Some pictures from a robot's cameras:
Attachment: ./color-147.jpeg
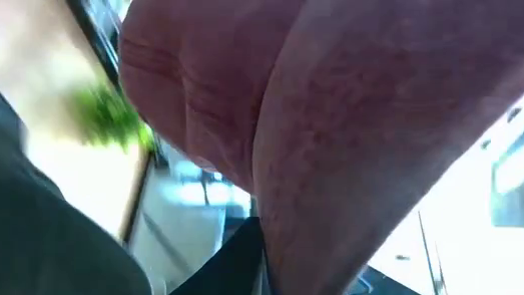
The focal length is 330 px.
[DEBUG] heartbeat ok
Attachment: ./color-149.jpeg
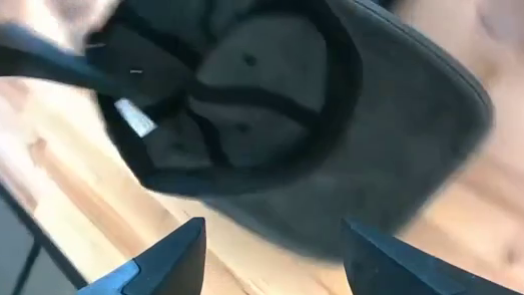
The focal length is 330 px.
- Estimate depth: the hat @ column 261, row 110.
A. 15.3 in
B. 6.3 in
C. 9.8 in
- C
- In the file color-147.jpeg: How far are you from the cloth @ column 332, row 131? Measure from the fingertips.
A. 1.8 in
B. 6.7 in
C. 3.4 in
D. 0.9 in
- A
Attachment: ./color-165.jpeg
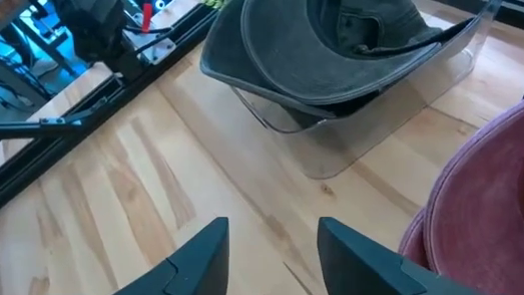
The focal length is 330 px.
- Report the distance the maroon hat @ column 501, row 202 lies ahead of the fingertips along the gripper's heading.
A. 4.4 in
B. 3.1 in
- B
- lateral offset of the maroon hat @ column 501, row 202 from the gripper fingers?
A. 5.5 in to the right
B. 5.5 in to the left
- A
